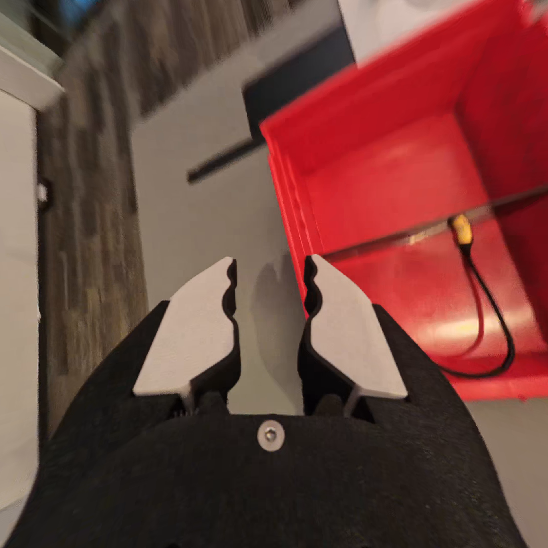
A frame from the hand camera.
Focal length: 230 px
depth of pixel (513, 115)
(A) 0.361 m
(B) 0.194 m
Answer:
B
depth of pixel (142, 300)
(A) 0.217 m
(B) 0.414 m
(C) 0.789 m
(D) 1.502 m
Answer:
D
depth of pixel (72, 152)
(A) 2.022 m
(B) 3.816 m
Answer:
A
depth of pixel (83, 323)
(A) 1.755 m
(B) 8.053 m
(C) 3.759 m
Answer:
A
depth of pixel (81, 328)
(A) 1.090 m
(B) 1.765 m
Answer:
B
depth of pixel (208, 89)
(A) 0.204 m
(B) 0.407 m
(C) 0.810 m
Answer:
B
